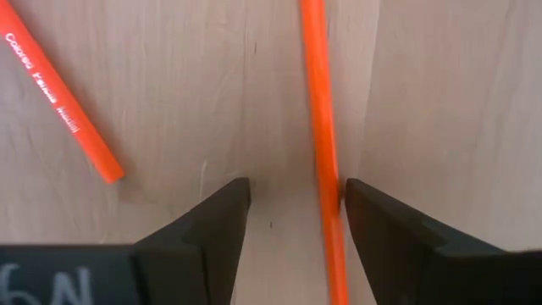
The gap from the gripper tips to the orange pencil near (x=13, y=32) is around 10.8 centimetres.
